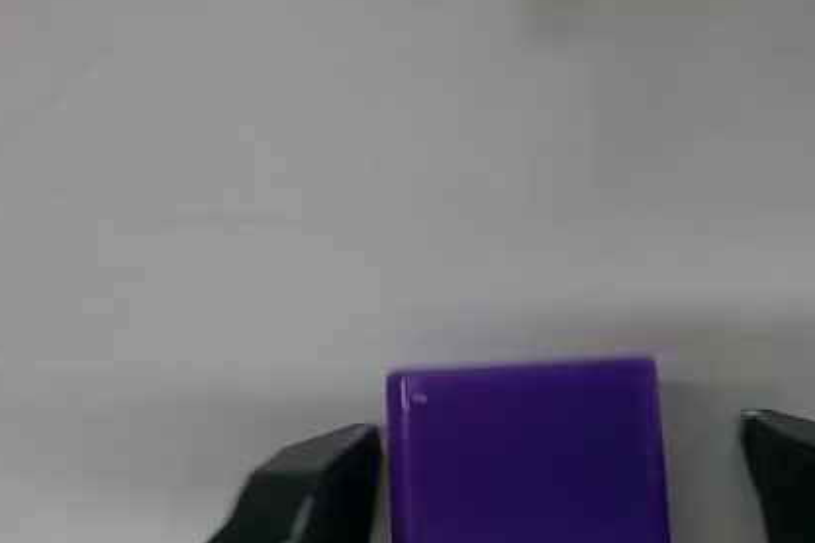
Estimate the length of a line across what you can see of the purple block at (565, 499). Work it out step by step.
Physical size ~ 3.0 cm
Opposite edges: (393, 508), (665, 495)
Apparent size = sqrt((665 - 393)**2 + (508 - 495)**2) = 272 px
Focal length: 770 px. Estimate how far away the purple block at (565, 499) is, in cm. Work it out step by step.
Depth = focal length * physical size / apparent size = 770 * 3.0 / 272 = 8.5 cm
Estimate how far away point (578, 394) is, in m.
0.09
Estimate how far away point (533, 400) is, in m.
0.09
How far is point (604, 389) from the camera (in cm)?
8.6
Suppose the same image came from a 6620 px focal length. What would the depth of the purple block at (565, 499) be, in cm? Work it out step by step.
Depth = focal length * physical size / apparent size = 6620 * 3.0 / 272 = 73.0 cm
